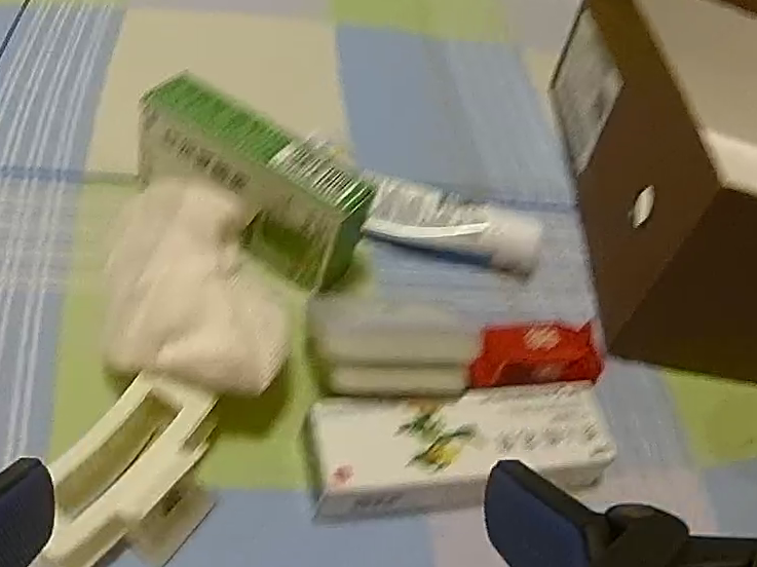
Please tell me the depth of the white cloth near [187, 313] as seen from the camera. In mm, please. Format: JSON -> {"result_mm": 281}
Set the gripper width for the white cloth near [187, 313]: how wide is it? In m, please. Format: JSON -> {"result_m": 0.064}
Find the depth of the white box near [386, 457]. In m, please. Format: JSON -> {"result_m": 0.280}
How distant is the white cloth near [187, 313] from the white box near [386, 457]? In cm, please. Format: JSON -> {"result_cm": 9.1}
